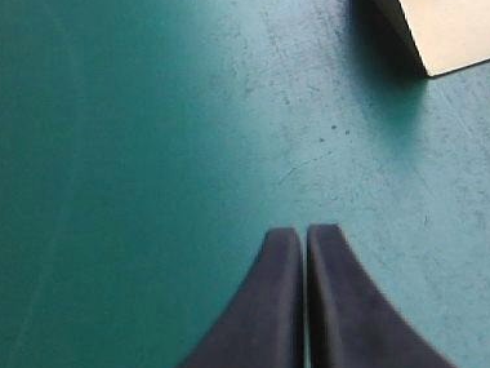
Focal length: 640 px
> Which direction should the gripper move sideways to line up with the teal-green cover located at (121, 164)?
Left
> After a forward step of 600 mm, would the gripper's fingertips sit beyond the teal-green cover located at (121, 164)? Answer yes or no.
Yes
